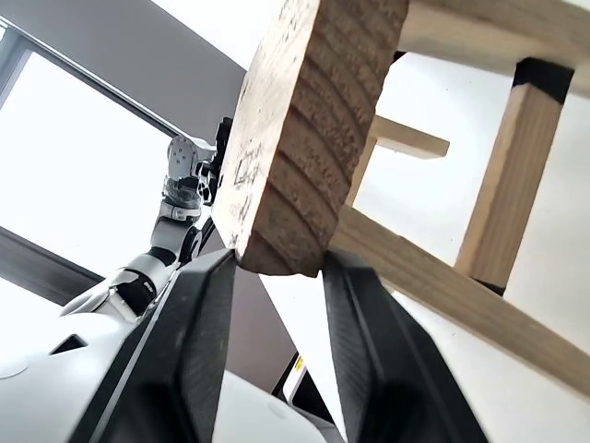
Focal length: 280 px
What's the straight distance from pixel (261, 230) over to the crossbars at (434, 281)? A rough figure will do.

3 inches

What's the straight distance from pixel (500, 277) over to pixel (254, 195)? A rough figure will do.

5 inches

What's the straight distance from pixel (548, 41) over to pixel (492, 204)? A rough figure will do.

3 inches

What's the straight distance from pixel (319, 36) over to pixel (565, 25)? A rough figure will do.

4 inches

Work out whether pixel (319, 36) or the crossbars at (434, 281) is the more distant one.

the crossbars at (434, 281)

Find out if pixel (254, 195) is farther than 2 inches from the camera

yes

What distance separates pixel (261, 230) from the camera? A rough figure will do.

3 inches

